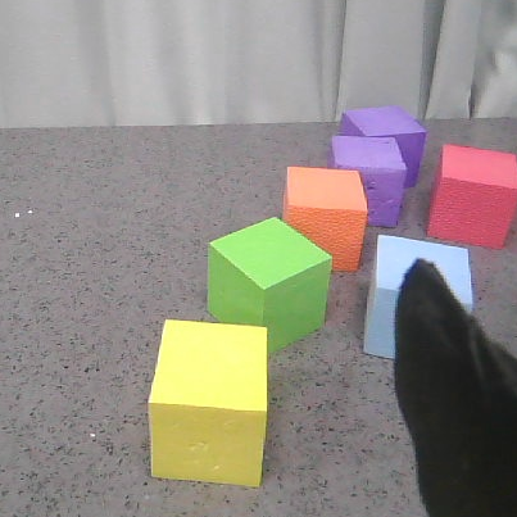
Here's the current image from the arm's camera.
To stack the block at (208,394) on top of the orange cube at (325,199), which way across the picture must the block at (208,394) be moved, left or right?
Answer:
right
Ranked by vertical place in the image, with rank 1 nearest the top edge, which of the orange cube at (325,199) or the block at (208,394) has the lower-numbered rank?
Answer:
the orange cube
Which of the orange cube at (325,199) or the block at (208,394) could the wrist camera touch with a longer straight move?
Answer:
the orange cube
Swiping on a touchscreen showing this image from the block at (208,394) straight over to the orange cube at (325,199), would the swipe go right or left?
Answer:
right
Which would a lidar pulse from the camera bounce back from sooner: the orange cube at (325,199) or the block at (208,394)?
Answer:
the block
